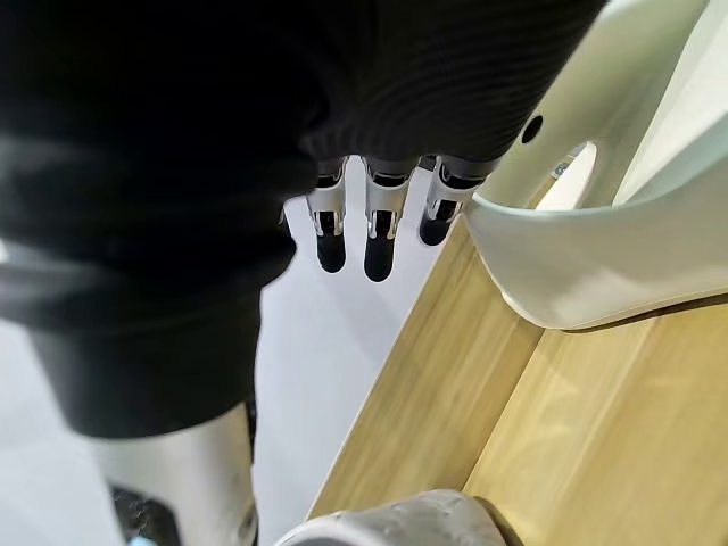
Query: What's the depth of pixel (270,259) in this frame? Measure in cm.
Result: Around 5.6 centimeters.
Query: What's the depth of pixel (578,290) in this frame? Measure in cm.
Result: Around 11.1 centimeters.
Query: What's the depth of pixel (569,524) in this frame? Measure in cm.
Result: Around 10.8 centimeters.
